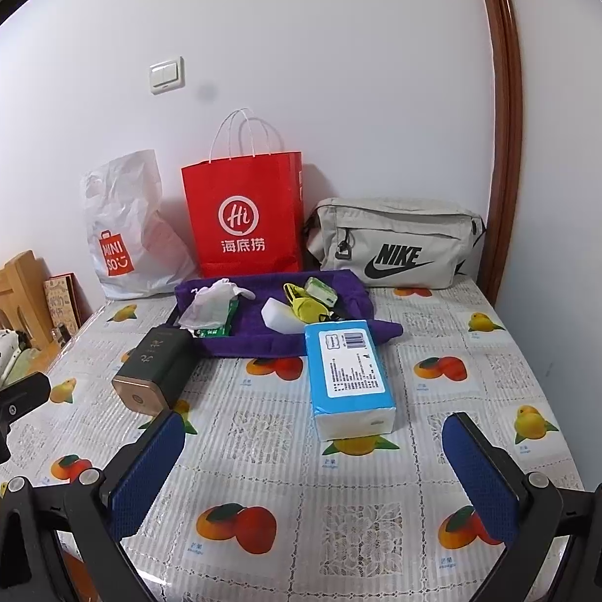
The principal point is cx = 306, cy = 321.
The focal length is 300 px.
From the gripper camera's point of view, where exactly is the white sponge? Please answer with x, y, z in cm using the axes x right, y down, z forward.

(-4.7, -1.4, 43.3)

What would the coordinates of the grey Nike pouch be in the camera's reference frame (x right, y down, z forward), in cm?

(16.3, -16.4, 56.7)

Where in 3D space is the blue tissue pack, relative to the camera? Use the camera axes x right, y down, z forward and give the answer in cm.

(4.1, 5.9, 33.9)

